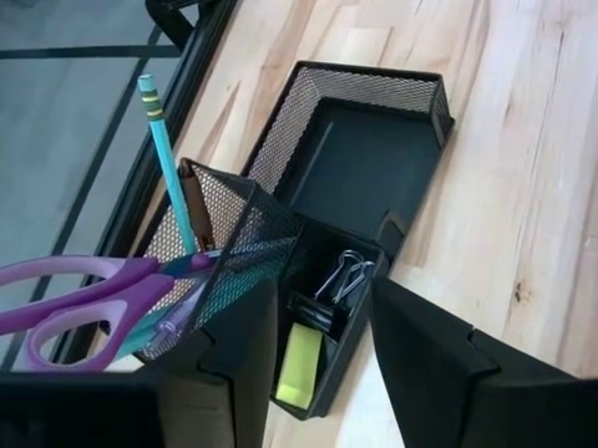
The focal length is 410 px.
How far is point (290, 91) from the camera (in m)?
0.275
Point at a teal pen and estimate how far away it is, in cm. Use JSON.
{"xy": [152, 103], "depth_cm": 18.2}
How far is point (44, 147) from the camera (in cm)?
211.1
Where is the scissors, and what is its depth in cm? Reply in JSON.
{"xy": [116, 300], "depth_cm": 18.0}
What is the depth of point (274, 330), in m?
0.093
